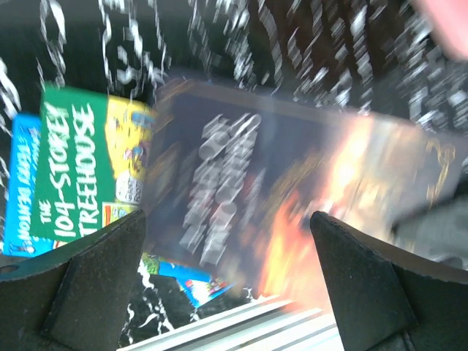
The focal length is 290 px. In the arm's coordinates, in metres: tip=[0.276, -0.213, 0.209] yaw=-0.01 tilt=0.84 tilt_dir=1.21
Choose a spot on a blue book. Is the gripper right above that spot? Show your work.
Blue book: at (18, 243)
Spot straight below the gripper: (172, 180)
Error right in the image: about -0.143 m
Error up in the image: about -0.052 m
Image right, in the arm's axes = (cos(yaw), sin(yaw)) = (cos(-0.01), sin(-0.01)) = (1.000, -0.010)
Image up, in the arm's axes = (-sin(yaw), cos(yaw)) = (0.010, 1.000)
Move = error right * image right + error up * image up = -0.143 * (1.000, -0.010) + (-0.052) * (0.010, 1.000) = (-0.144, -0.051) m
New position = tip + move = (0.276, -0.213) + (-0.144, -0.051) = (0.132, -0.264) m
Distance to move = sqrt((-0.144)^2 + (-0.051)^2) = 0.153 m
Lined up (within 0.02 m)? 0.153 >= 0.02, so no
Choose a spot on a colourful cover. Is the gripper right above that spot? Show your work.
Colourful cover: at (257, 190)
Spot straight below the gripper: (172, 180)
Error right in the image: about 0.038 m
Error up in the image: about 0.005 m (measured parallel to the ground, though from here the point appears below the landing spot)
Image right, in the arm's axes = (cos(yaw), sin(yaw)) = (cos(-0.01), sin(-0.01)) = (1.000, -0.010)
Image up, in the arm's axes = (-sin(yaw), cos(yaw)) = (0.010, 1.000)
Move = error right * image right + error up * image up = 0.038 * (1.000, -0.010) + 0.005 * (0.010, 1.000) = (0.038, 0.005) m
New position = tip + move = (0.276, -0.213) + (0.038, 0.005) = (0.314, -0.208) m
Distance to move = sqrt(0.038^2 + 0.005^2) = 0.038 m
Lined up (within 0.02 m)? 0.038 >= 0.02, so no
